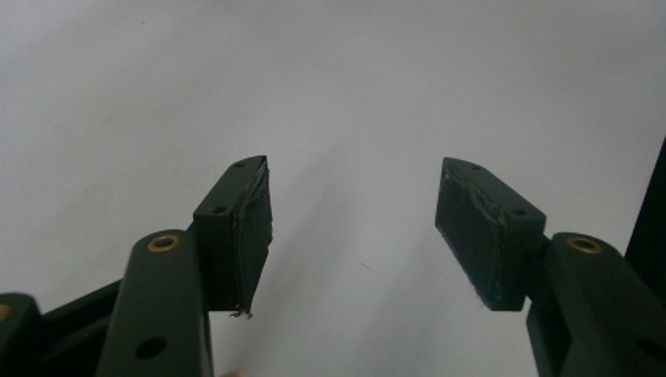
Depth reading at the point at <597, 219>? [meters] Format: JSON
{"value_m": 0.183}

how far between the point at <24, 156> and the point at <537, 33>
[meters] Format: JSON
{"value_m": 0.296}

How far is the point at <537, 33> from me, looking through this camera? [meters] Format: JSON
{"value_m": 0.226}

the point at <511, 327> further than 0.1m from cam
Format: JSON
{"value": true}

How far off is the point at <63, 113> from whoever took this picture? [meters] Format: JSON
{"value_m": 0.156}

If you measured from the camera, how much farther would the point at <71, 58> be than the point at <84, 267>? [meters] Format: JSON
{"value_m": 0.031}

